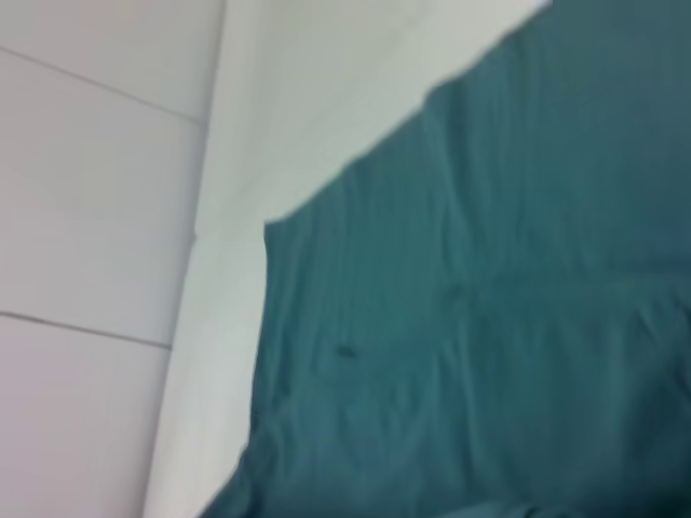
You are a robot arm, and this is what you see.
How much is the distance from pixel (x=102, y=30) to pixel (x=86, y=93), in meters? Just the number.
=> 0.121
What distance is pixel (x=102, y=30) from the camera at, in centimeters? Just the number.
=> 110.4
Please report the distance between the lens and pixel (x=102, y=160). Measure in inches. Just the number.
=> 41.5
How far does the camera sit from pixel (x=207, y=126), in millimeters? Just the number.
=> 1178
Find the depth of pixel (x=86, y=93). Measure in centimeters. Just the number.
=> 106.5
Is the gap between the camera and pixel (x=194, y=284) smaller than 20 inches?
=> no
